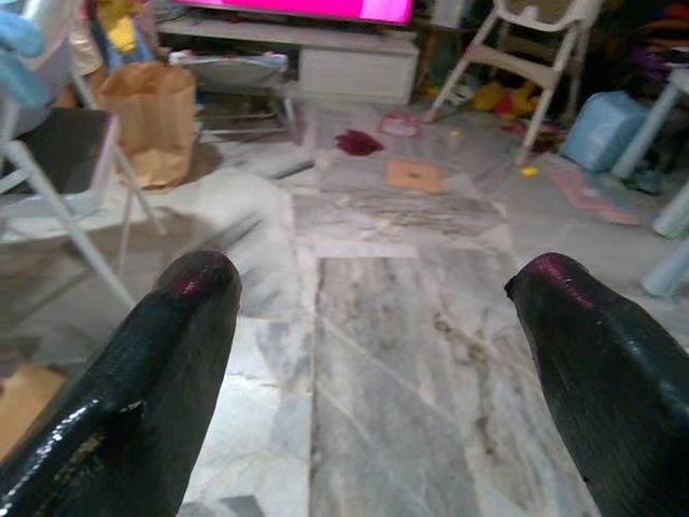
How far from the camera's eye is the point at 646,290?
1.378 m

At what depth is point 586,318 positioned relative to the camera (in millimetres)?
75

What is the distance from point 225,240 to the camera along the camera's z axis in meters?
1.326

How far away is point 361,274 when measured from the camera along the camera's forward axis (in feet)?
4.191

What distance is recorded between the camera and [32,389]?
0.830 meters

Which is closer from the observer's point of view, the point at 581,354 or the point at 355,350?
the point at 581,354

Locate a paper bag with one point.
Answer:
[157, 117]

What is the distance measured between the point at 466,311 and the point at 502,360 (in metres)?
0.168

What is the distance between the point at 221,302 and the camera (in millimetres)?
87

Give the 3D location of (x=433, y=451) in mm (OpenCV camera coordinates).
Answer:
(182, 409, 897)

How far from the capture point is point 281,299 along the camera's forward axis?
1.166m

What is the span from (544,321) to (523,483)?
3.130 ft

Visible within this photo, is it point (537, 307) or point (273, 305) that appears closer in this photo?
point (537, 307)

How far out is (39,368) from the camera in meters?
0.856

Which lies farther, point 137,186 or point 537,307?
point 137,186

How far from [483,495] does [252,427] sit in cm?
47.5

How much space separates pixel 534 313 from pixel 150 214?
132.2 centimetres

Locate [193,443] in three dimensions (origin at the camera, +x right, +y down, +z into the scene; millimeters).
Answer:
(-27, 34, 77)
